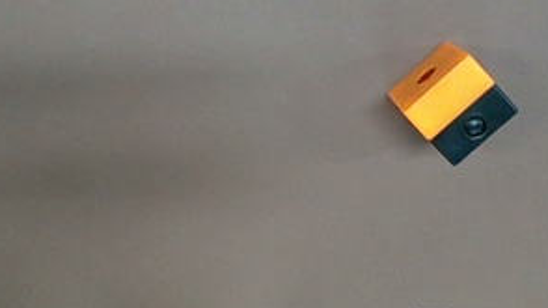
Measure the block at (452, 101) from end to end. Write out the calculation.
Actual size: about 8.5 cm
Opposite edges: (420, 64), (485, 139)
Apparent size = sqrt((485 - 420)^2 + (139 - 64)^2) = 99 px
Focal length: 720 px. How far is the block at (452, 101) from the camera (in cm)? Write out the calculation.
Depth = focal length * actual size / apparent size = 720 * 8.5 / 99 = 61.8 cm
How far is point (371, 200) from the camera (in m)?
0.681
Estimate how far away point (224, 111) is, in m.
0.666
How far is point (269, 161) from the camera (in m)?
0.675
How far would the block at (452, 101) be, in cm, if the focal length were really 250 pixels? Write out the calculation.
Depth = focal length * actual size / apparent size = 250 * 8.5 / 99 = 21.5 cm
